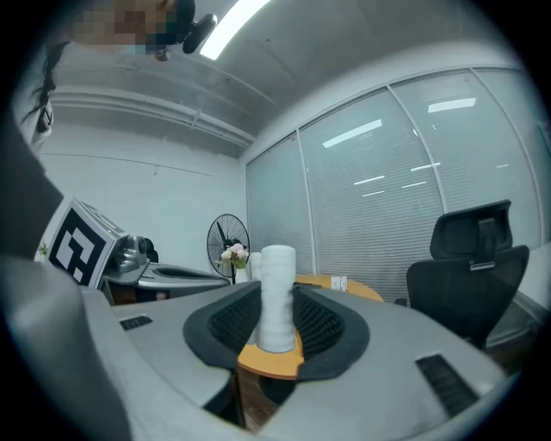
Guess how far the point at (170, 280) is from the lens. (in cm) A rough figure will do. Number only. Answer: 10
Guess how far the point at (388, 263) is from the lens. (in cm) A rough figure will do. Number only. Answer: 76
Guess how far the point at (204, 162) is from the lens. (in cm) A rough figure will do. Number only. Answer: 192
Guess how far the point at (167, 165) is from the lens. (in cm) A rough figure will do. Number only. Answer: 152
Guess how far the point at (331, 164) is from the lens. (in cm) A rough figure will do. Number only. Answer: 114
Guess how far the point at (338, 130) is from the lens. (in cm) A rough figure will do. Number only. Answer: 108
